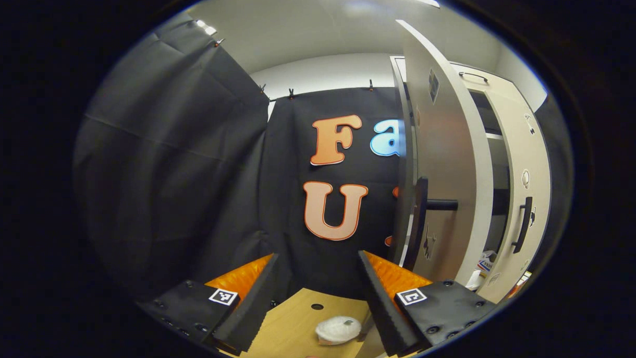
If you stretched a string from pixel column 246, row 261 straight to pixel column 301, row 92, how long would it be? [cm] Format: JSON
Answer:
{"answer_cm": 115.7}
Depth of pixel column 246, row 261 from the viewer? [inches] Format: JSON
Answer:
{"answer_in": 25.1}
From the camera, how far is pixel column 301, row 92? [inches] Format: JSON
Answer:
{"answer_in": 38.0}
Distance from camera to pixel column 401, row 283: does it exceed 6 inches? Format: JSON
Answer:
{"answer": false}
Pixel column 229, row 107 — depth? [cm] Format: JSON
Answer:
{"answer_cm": 59.1}
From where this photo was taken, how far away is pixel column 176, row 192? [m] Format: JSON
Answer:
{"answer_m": 0.381}
